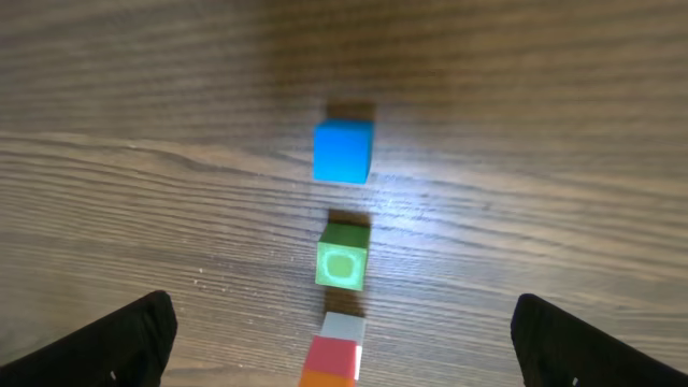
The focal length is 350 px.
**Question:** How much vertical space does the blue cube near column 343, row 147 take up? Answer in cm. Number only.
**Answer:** 2.8

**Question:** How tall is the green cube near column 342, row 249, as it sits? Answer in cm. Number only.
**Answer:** 2.8

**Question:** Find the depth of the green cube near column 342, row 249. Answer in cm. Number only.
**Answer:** 18.6

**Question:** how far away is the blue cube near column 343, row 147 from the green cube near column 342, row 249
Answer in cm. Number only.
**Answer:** 5.4

